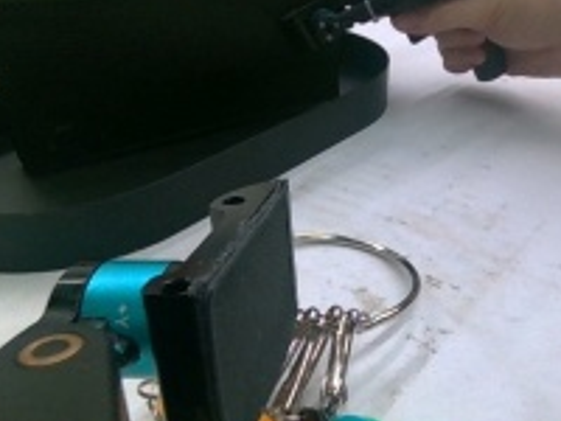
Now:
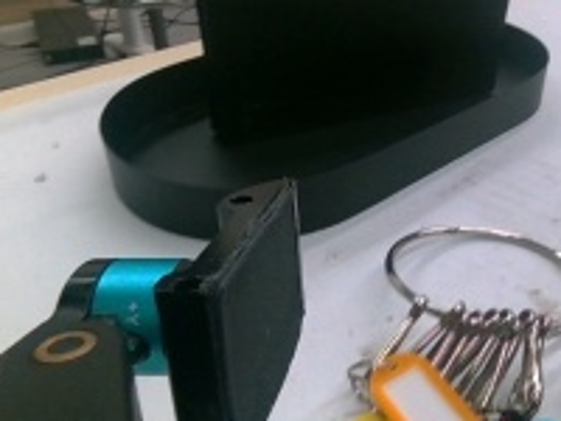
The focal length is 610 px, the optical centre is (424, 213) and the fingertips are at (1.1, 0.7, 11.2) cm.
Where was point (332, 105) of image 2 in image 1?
[155, 122]
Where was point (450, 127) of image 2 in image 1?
[279, 134]
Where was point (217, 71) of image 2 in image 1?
[8, 94]
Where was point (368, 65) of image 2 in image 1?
[191, 78]
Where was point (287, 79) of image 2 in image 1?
[96, 99]
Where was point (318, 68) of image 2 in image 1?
[130, 84]
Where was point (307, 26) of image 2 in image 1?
[110, 40]
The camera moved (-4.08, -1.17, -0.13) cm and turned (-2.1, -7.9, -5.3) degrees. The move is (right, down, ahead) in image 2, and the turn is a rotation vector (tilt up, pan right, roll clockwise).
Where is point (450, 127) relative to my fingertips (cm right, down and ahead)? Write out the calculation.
Same point in image 1: (279, 134)
Lens distortion: small
Without the rotation = (279, 134) rotated by (2.1, 7.9, 5.3) degrees = (374, 104)
Parallax in x = 374 − 450 = -76 px
Pixels from centre = 374 − 424 = -50 px
Depth = (focal length × move right − pixels from centre × move ahead) ÷ parallax = (610 × (-4.08) − (-50) × (-0.13)) ÷ (-76) = (-2488.8 − 6.5) ÷ (-76) = -2495.3 ÷ (-76) = 32.8 cm
Right of the camera = (x − centre x) × depth ÷ focal length = (450 − 424) × 32.8 ÷ 610 = 1.4 cm
Down from the camera = (y − centre y) × depth ÷ focal length = (127 − 213) × 32.8 ÷ 610 = -4.6 cm
Offset = (right, down, depth) − fingertips = (1.4, -4.6, 32.8) − (1.1, 0.7, 11.2) = (0.3, -5.3, 21.6) cm
Would the fingertips close on that exact spot? no
